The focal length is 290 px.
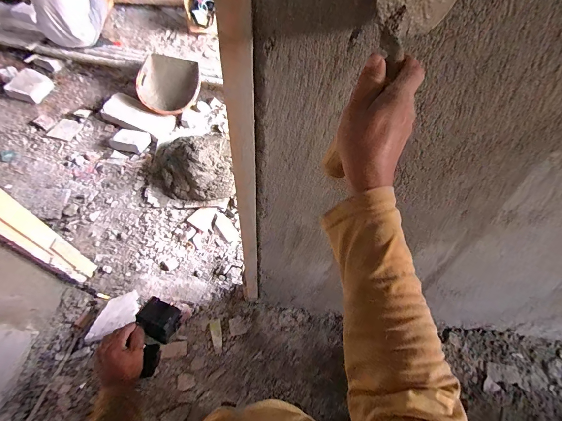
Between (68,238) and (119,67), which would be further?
(119,67)

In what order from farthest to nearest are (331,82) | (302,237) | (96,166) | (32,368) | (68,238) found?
(96,166) → (68,238) → (32,368) → (302,237) → (331,82)

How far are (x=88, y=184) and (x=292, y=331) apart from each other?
143.4cm

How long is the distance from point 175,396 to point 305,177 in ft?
3.77

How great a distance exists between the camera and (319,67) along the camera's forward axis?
37.5cm

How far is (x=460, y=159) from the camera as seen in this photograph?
47.5 centimetres

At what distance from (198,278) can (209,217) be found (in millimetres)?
361

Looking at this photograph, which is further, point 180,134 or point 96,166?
point 180,134

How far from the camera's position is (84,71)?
215.9cm

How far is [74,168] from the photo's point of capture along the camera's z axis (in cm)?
176.1

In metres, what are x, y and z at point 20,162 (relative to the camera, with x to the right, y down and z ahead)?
(-1.549, -0.285, 1.728)

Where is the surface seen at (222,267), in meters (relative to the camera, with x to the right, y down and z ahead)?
(-0.297, 0.292, 1.482)

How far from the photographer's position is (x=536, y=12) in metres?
0.30

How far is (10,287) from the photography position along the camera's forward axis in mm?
1041

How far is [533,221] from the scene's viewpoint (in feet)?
1.91

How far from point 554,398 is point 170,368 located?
161.0 centimetres

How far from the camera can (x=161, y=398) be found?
1.19m

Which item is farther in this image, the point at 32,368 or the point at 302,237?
the point at 32,368

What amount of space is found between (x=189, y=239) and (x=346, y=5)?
144.5 centimetres

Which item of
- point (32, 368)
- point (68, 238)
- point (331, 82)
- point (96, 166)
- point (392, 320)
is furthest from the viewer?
point (96, 166)

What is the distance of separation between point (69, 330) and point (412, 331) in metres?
1.50

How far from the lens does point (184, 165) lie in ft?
5.47

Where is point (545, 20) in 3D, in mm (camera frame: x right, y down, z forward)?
(278, -200, 306)
